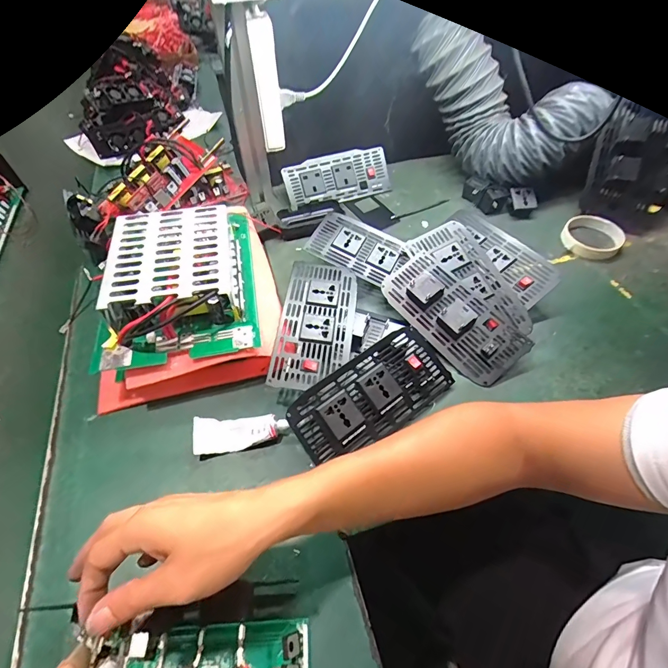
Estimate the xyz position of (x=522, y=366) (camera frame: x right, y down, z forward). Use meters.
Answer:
(0.230, 0.039, 0.475)

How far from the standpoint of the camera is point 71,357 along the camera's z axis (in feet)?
1.635

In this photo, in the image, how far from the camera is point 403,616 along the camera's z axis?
49.9 centimetres

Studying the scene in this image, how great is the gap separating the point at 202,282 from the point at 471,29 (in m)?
0.566

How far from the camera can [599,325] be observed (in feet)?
1.698

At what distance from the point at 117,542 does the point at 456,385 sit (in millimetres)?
367

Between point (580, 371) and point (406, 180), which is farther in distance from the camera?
point (406, 180)

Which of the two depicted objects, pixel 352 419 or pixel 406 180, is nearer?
pixel 352 419

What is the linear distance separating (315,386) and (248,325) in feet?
0.349

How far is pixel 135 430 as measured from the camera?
0.433 metres

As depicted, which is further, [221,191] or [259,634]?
[221,191]

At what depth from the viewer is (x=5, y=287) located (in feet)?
1.948

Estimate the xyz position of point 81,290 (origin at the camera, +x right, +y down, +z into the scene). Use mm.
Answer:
(-363, -62, 551)

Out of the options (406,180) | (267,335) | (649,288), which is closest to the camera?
(267,335)

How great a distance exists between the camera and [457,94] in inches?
24.69

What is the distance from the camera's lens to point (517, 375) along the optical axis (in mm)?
472

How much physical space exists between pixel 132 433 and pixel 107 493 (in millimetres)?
63

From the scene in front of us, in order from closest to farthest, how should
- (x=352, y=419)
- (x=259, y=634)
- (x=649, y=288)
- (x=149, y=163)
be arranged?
(x=259, y=634) → (x=352, y=419) → (x=649, y=288) → (x=149, y=163)

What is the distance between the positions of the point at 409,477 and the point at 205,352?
257mm

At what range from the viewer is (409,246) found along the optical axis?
21.68 inches

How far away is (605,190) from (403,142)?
15.58 inches

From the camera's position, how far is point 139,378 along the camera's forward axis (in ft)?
1.395

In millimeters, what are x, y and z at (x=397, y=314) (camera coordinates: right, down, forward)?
(86, -26, 528)
